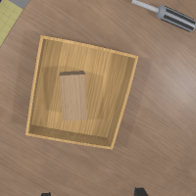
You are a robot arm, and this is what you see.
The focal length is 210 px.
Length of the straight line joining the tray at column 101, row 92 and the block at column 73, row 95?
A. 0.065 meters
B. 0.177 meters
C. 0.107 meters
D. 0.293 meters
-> A. 0.065 meters
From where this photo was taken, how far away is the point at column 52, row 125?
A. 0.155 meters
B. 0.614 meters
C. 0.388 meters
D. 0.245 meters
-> C. 0.388 meters
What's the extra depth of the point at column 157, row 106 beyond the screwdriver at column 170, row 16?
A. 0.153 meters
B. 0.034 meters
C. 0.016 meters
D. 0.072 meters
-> D. 0.072 meters
